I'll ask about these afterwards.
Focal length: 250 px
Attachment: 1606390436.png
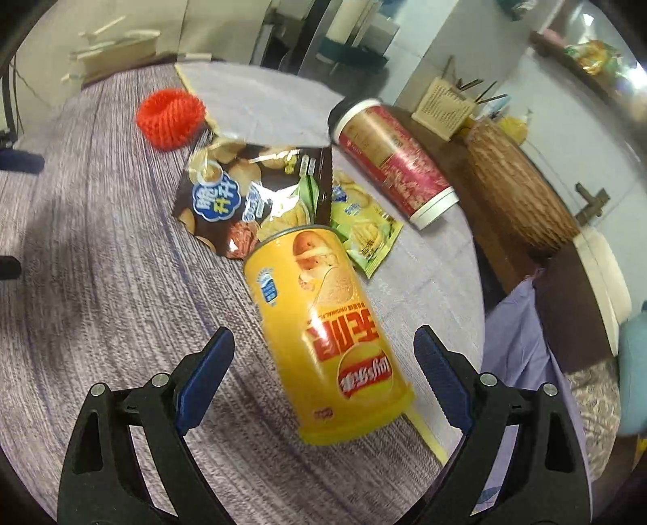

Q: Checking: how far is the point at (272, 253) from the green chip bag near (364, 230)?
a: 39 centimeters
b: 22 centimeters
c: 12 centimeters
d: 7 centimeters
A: c
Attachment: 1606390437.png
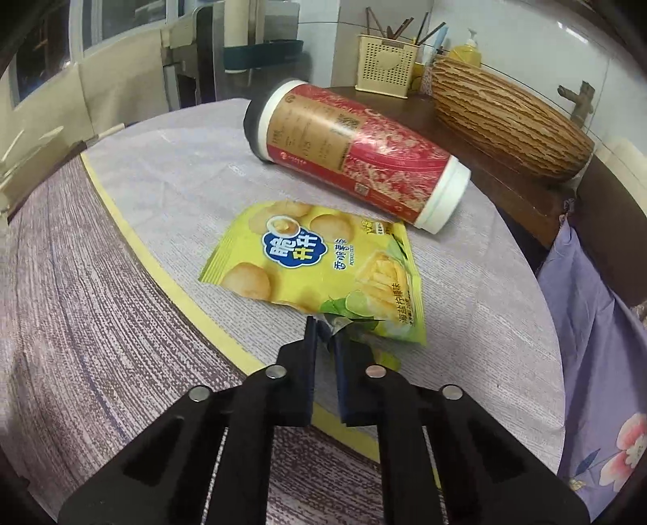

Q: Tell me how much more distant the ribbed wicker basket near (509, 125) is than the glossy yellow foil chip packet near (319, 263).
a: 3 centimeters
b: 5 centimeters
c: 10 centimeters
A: c
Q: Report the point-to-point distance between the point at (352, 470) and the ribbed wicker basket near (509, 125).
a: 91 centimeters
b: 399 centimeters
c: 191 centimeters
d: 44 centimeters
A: d
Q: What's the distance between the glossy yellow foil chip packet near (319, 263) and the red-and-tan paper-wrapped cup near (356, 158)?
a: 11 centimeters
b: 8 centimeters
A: b
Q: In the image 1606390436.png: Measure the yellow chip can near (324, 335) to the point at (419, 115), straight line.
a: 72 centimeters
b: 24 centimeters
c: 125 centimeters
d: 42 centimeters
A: a
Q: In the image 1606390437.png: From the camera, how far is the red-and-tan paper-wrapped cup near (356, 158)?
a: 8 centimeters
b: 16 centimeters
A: b
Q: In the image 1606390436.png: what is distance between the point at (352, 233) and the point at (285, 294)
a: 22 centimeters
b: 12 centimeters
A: b
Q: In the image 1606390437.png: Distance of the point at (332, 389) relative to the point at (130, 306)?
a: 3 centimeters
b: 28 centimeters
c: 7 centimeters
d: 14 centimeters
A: d
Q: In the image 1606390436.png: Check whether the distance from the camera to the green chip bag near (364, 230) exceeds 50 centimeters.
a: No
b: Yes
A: a
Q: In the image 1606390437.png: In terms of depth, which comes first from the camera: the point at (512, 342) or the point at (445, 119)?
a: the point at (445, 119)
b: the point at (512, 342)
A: b
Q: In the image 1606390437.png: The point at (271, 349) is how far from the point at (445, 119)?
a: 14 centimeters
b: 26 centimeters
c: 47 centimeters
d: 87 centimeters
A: c
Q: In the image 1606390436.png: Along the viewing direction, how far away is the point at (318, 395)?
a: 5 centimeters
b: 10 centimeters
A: b
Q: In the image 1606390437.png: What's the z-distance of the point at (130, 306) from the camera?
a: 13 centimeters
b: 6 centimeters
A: a
